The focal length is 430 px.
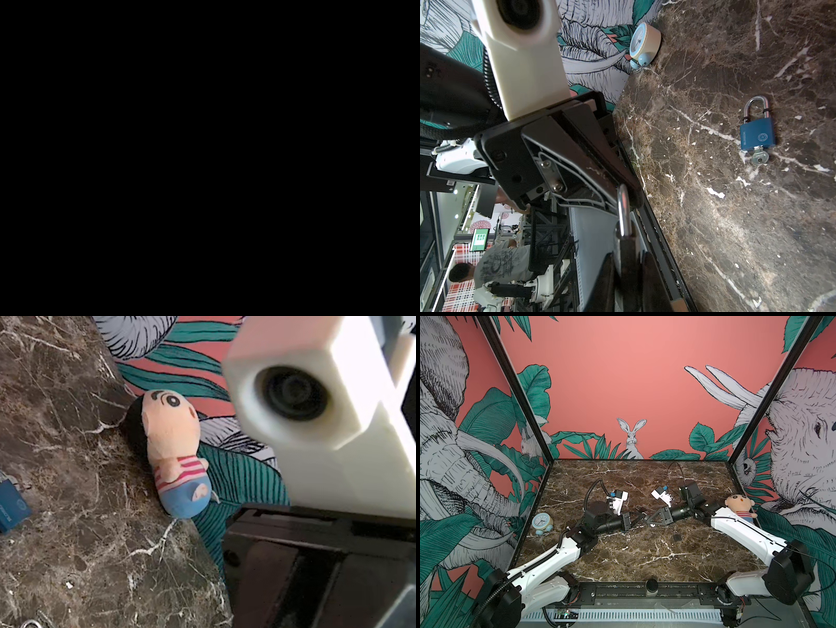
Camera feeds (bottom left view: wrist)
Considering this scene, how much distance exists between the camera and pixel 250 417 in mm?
125

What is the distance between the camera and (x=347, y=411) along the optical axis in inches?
4.34

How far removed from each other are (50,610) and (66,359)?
340 mm

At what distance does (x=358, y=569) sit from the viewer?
13.5cm

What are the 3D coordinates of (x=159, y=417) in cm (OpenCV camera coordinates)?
(-6.7, -6.5, 57.6)

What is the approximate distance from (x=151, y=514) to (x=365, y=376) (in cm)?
49.6

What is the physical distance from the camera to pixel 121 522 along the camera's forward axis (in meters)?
0.511

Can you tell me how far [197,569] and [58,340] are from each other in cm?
35.3

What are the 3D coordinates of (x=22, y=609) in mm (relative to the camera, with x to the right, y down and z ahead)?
(-155, 107, 333)

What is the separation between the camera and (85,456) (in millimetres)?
513

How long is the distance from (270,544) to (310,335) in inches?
2.87

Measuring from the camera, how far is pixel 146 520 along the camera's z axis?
564 mm

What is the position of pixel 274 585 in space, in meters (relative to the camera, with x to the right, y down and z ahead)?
(0.021, 0.036, 0.141)

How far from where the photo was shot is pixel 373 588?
129mm

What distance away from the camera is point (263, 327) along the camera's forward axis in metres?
0.116

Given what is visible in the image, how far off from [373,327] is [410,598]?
0.232 ft

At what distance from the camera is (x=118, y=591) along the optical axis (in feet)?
1.473
